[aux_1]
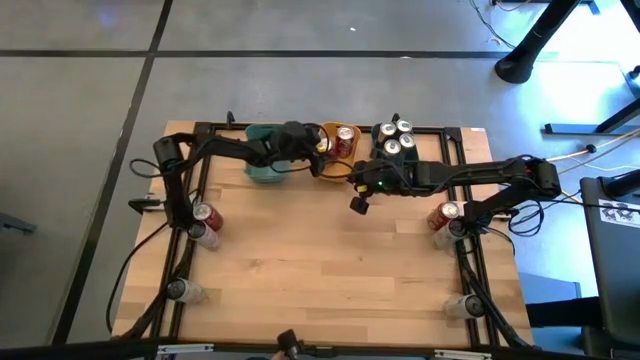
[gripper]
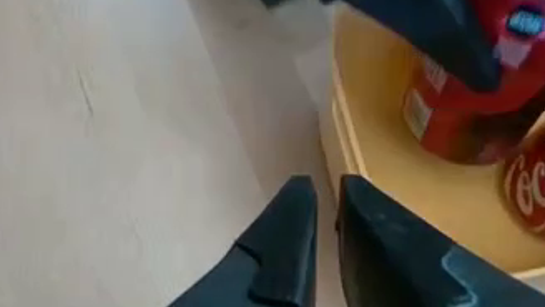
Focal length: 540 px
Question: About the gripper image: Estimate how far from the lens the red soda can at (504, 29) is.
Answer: approximately 20.4 centimetres

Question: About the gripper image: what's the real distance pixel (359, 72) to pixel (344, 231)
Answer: approximately 20.8 centimetres

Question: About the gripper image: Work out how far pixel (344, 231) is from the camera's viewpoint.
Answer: approximately 10.0 centimetres

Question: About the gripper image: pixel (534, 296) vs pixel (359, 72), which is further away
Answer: pixel (359, 72)

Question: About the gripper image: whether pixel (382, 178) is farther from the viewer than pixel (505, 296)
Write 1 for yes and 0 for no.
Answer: 1

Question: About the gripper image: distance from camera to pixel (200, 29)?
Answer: approximately 32.9 centimetres

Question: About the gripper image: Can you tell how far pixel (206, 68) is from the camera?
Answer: approximately 31.9 centimetres

